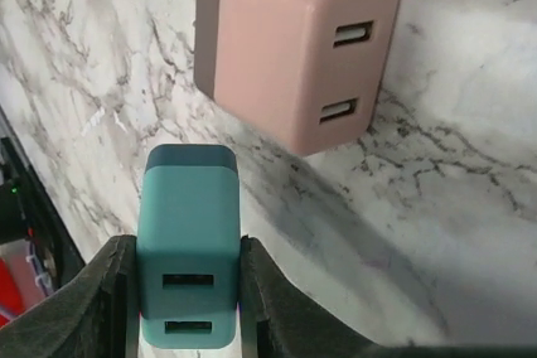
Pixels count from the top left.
Q: In top-left-origin pixel coordinates, would checking whether the y of the pink plug at (295, 46) exceeds the y of the teal plug at (187, 245) return true?
A) yes
B) no
A: B
Q: Of the two ends of the x-interval covering the pink plug at (295, 46) and the teal plug at (187, 245), which, right or left, is set by the teal plug at (187, 245)?
A) left
B) right
A: A
Q: If a laser dot intended for the pink plug at (295, 46) fell on the teal plug at (187, 245), would the dot be off to the left or right of where it should be?
A) right
B) left
A: B
Q: Counting pixel rows from the top of the image, which of the teal plug at (187, 245) or the pink plug at (295, 46) has the lower row index?
A) the pink plug
B) the teal plug
A: A
